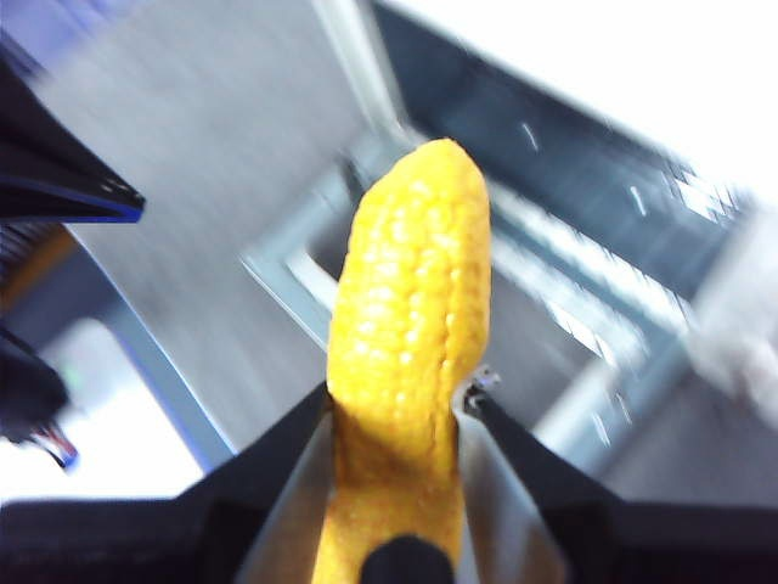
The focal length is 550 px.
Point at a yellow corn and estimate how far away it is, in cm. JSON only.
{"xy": [412, 316], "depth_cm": 11.1}
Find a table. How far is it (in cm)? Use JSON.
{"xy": [184, 220], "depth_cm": 53.3}
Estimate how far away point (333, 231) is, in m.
0.487
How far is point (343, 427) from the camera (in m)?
0.117
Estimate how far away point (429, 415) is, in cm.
11.3
